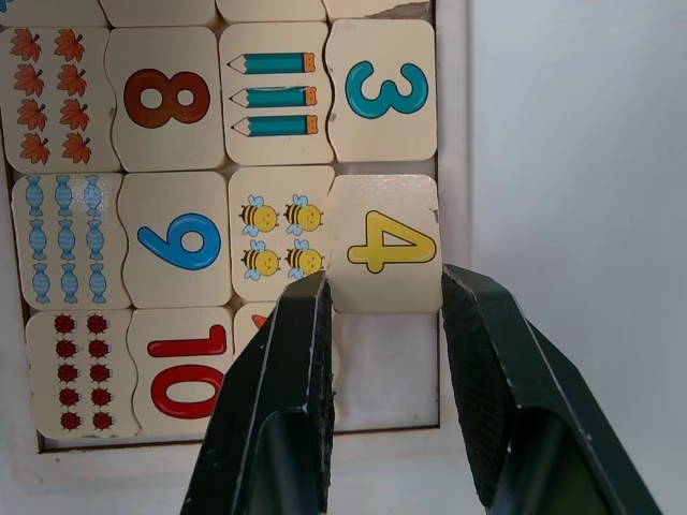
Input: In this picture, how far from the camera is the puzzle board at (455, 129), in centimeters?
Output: 11.2
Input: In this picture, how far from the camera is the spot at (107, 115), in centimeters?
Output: 10.6
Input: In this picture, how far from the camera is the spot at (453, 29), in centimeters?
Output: 10.8
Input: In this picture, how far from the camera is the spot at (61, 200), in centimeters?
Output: 10.8
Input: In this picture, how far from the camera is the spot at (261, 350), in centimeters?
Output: 7.0
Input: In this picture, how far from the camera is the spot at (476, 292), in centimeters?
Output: 8.0
